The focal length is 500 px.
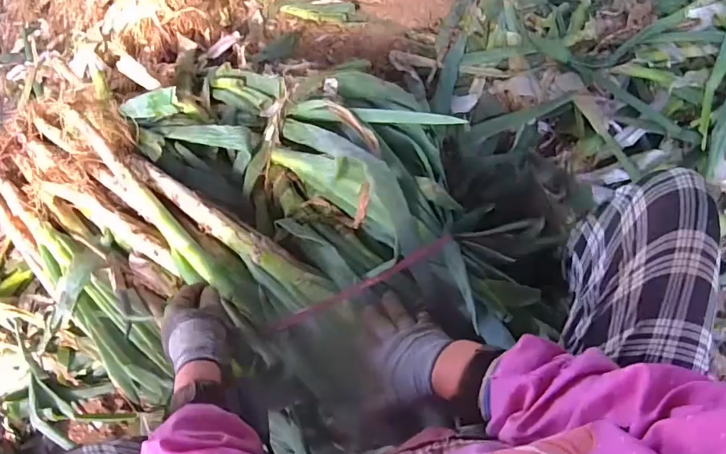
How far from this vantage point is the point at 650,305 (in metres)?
0.374

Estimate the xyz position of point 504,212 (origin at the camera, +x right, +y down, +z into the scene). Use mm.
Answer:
(253, -30, 860)

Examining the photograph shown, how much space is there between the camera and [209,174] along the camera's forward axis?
2.691 feet

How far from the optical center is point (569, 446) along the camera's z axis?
271 millimetres

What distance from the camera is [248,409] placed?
45.9 cm

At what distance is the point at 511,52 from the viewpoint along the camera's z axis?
1.018 m

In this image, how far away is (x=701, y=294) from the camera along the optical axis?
0.362 meters

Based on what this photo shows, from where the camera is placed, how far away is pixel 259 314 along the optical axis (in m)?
0.648

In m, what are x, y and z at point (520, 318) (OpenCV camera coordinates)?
(0.193, 0.107, 0.575)

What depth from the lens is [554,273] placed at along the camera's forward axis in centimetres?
69.9

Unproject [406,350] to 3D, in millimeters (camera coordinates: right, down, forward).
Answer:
(46, 128, 507)

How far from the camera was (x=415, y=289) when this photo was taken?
24.47 inches
